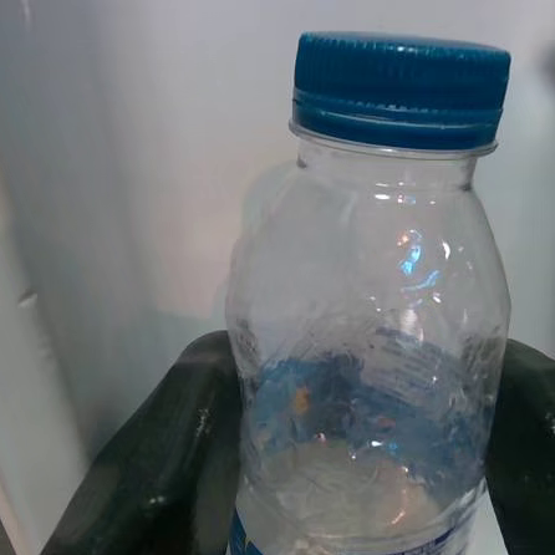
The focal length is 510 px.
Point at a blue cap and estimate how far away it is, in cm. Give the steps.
Location: (367, 87)
Edges: (295, 82), (502, 100)
Span in pixels = sqrt((502 - 295)^2 + (100 - 82)^2) = 208 px
Real span ≈ 2.8 cm
Depth = focal length * real span / span in pixels = 510 * 2.8 / 208 = 6.9 cm
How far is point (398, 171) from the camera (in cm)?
7.1
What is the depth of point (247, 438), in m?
0.084
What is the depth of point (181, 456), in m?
0.063
